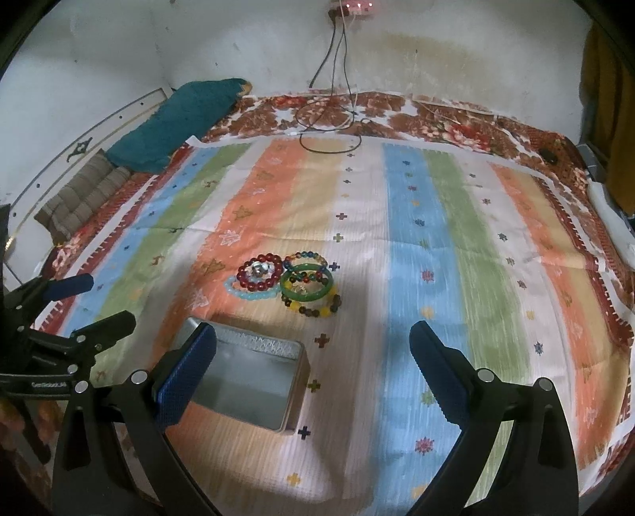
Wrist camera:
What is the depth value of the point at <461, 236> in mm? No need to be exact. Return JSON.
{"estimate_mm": 379}
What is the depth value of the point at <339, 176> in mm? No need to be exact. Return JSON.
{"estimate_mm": 514}
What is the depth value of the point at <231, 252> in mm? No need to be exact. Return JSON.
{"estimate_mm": 390}
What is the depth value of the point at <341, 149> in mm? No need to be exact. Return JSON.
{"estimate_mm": 597}
